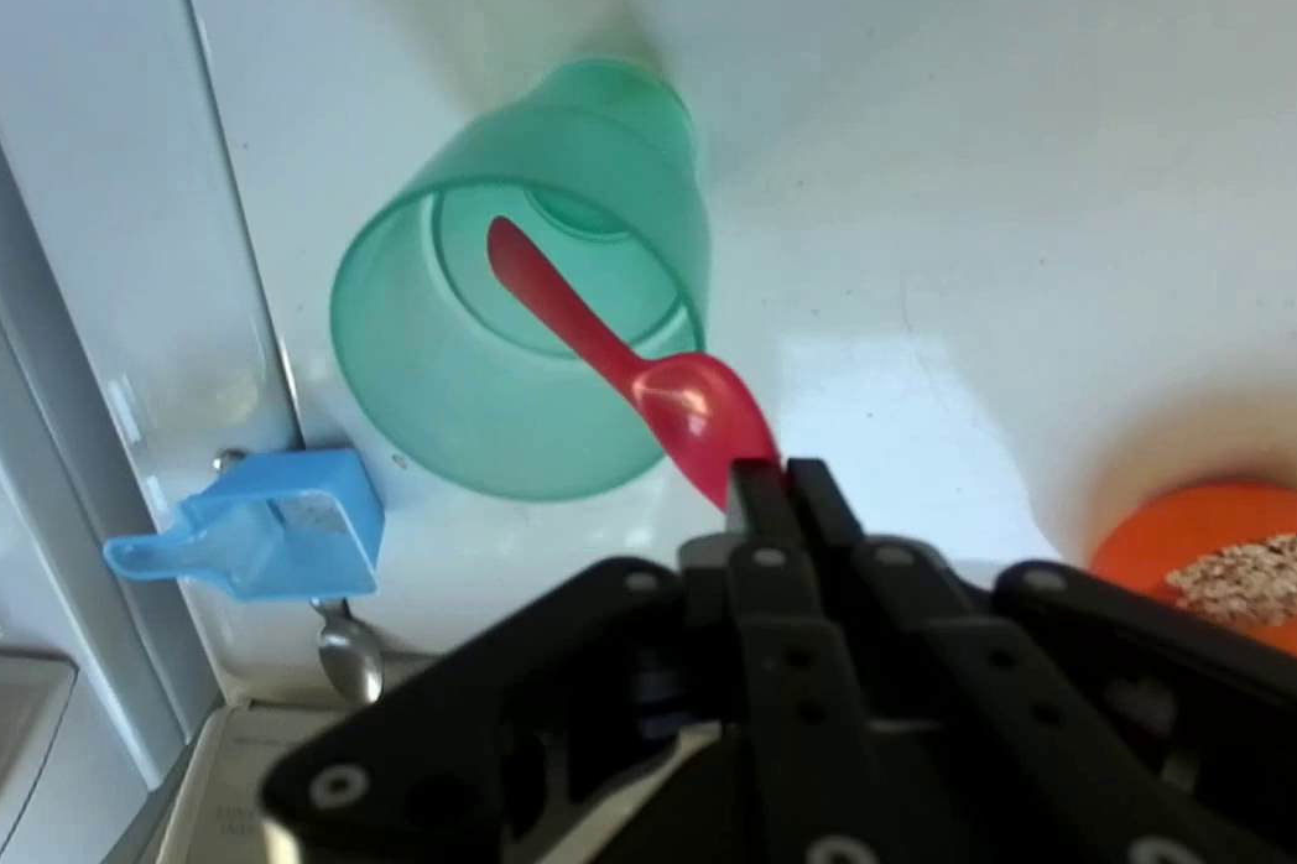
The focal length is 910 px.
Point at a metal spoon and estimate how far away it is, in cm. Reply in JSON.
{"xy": [352, 654], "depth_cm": 49.5}
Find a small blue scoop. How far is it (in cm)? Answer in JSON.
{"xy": [307, 531], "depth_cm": 45.1}
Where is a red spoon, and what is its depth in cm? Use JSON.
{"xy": [696, 415], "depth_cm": 18.6}
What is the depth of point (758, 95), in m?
0.31
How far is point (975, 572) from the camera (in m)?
0.42
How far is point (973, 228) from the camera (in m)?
0.33
